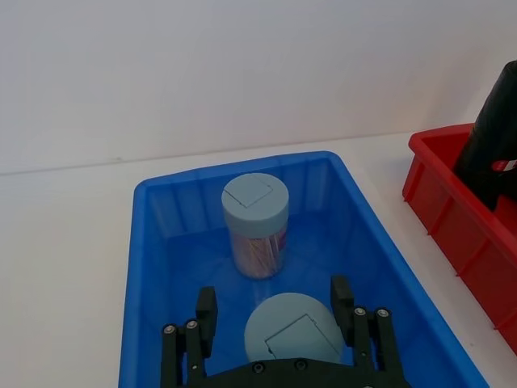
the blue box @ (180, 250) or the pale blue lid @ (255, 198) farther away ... the blue box
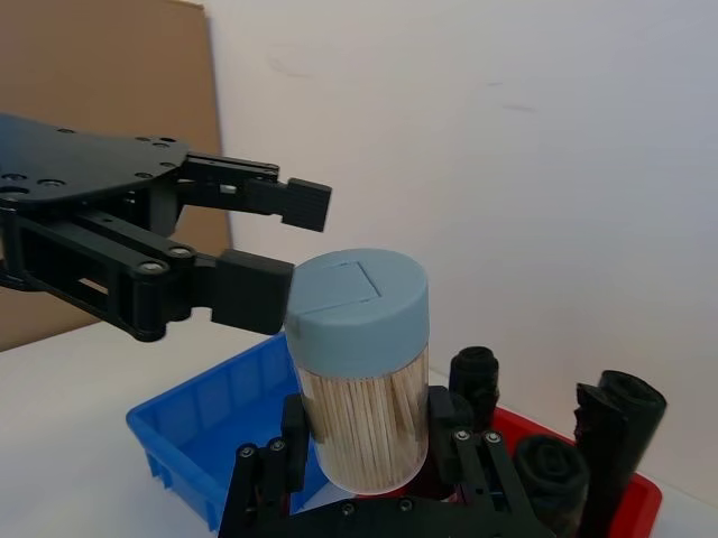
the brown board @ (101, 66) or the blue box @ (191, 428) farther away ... the brown board
